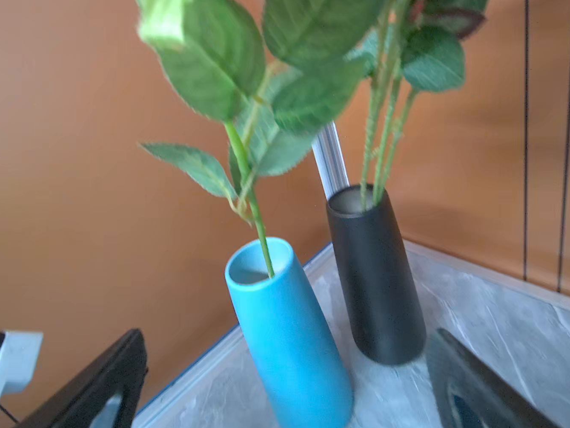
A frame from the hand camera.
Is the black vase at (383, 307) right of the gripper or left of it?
right
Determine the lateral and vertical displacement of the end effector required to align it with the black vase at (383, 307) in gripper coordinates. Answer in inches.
right by 4.5 inches, down by 7.3 inches
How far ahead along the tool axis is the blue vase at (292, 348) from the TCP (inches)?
4.5 inches
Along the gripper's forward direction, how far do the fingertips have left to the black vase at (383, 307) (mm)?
178 millimeters
